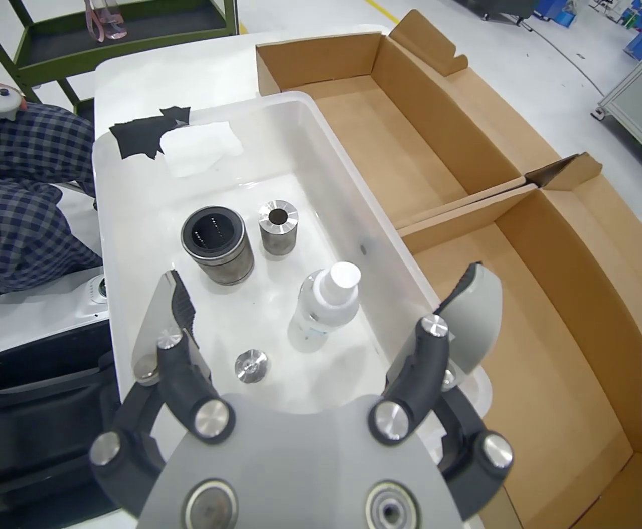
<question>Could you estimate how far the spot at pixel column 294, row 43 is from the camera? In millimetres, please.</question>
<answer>roughly 330 millimetres</answer>
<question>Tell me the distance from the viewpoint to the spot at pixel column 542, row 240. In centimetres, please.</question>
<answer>roughly 25.6 centimetres</answer>
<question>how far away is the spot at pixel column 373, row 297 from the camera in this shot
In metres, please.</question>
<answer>roughly 0.227 metres</answer>
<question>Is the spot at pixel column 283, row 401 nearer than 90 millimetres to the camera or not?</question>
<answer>no</answer>
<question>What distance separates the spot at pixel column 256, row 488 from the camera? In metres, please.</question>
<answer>roughly 0.047 metres</answer>
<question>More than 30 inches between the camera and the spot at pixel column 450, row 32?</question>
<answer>yes</answer>
